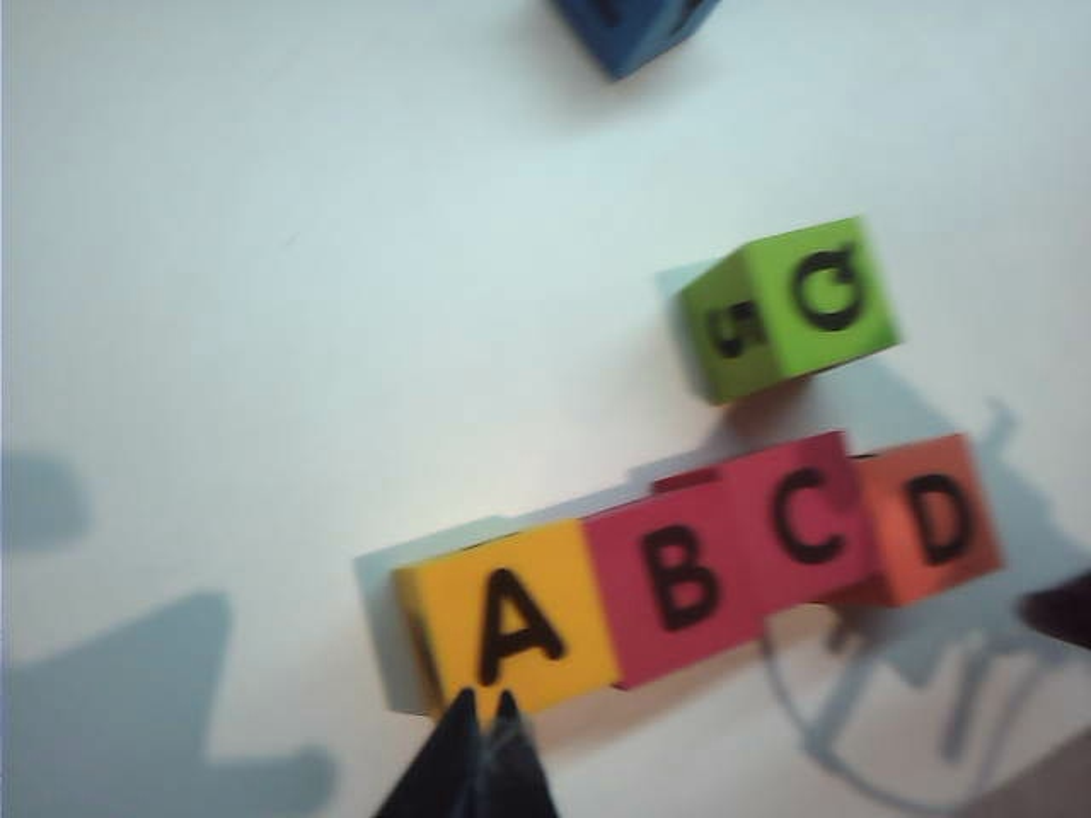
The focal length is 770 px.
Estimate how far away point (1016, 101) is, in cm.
39.1
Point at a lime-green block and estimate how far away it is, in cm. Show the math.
Pixel: (788, 309)
Endpoints: (682, 341), (879, 275)
Size in pixels = √((879 - 682)² + (341 - 275)²) = 208 px
True size ≈ 7.6 cm
Distance = focal length · true size / size in pixels = 770 · 7.6 / 208 = 28.1 cm
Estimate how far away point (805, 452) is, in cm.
26.0
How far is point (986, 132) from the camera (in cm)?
38.0
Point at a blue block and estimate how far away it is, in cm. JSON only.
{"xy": [629, 26], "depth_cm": 29.1}
